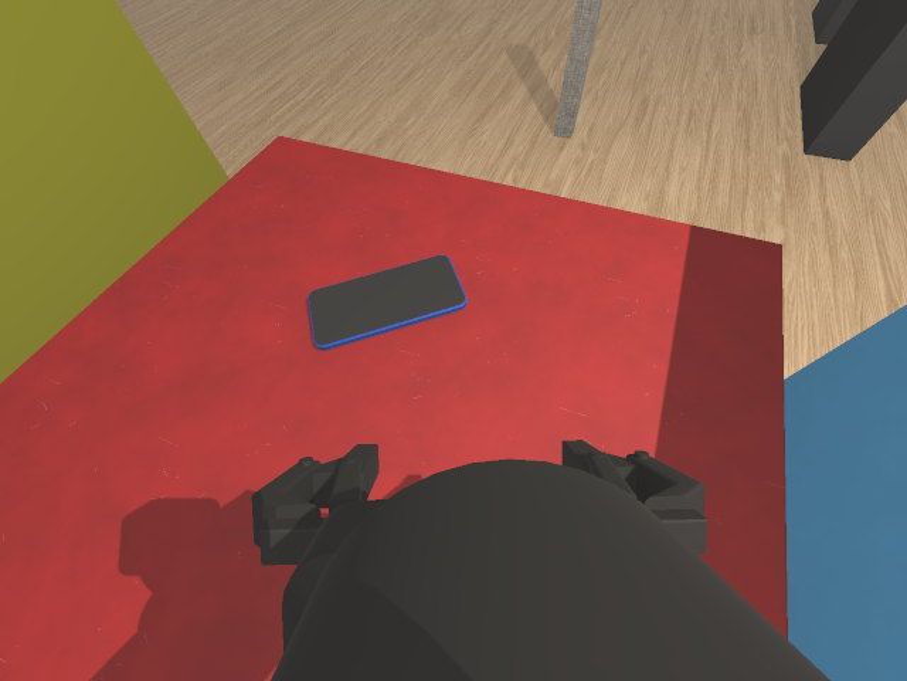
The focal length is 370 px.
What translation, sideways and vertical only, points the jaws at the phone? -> Left by 2.8 inches; up by 2.8 inches.
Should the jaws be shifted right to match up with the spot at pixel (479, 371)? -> Yes.
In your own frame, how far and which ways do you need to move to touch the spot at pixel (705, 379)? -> Right by 8.4 inches; up by 0.1 inches; forward by 6.5 inches.
